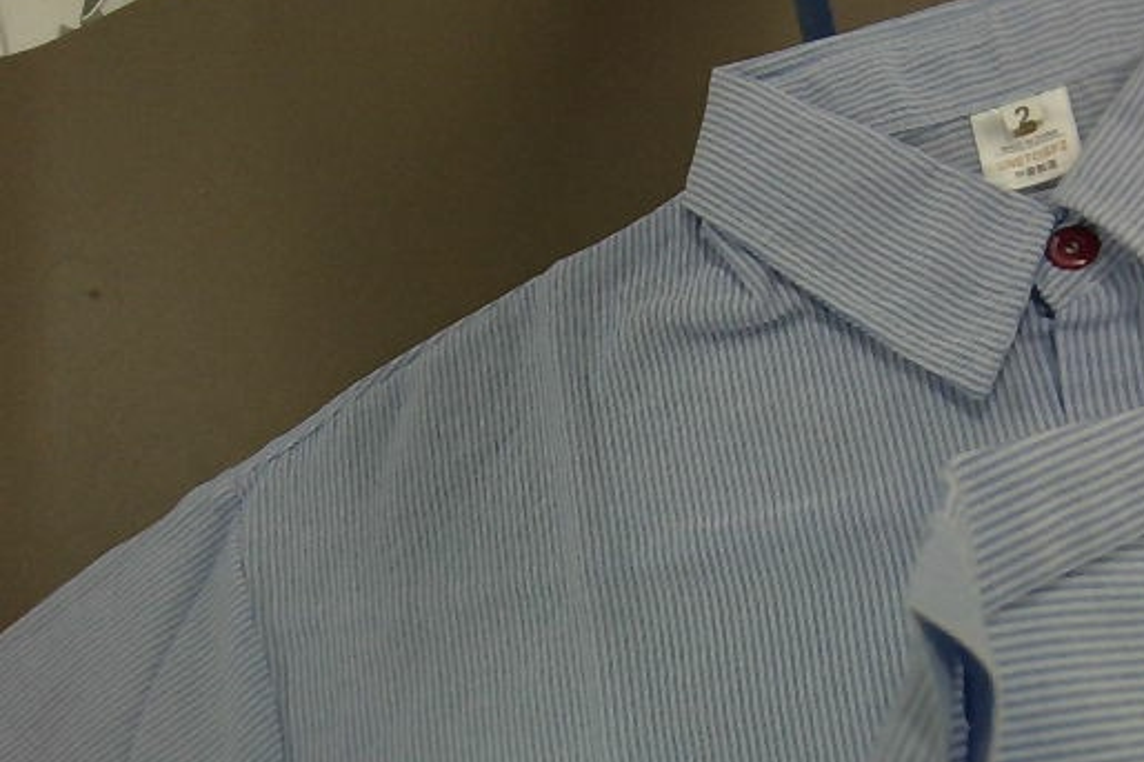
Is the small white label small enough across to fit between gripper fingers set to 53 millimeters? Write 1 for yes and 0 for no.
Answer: 1
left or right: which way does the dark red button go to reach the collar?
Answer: Left
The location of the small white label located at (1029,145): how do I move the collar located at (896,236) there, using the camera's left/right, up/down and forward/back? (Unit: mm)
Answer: Right 35 millimeters; up 23 millimeters; back 5 millimeters
